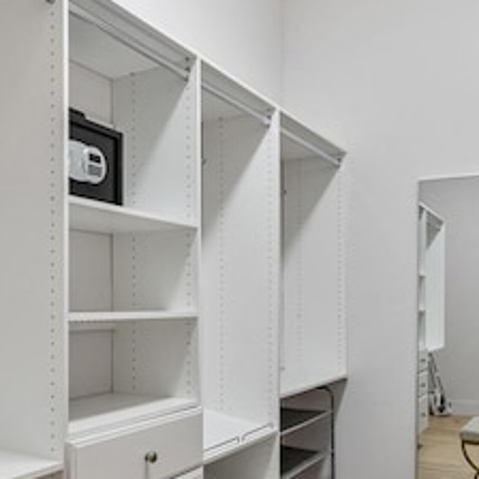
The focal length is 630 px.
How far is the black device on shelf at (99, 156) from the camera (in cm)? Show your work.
Edges: (81, 112), (81, 198)
True size ≈ 26.6 cm
Apparent size = 198 - 112 = 86 px
Distance = focal length × true size / apparent size = 630 × 26.6 / 86 = 194.9 cm
